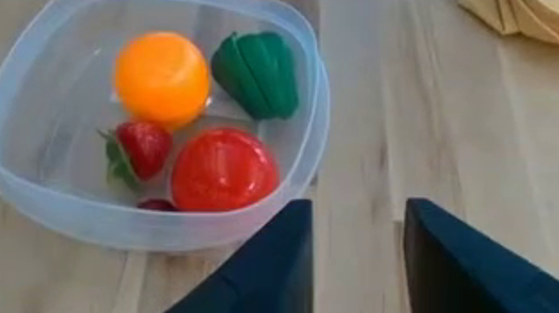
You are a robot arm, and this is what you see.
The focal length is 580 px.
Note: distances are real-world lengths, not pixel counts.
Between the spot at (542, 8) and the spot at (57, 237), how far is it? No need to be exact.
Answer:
Straight line: 0.36m.
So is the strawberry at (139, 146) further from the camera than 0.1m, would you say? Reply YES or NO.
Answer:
YES.
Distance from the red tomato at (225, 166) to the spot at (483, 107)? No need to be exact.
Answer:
Close to 0.19m.
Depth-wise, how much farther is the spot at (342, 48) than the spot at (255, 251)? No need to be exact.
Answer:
Depth difference is 0.32m.
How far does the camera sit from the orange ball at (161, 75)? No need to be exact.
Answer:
Around 0.31m.
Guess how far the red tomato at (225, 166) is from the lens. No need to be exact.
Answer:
It's 0.29m away.
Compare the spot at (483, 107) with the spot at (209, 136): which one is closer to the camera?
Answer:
Going with the spot at (209, 136).
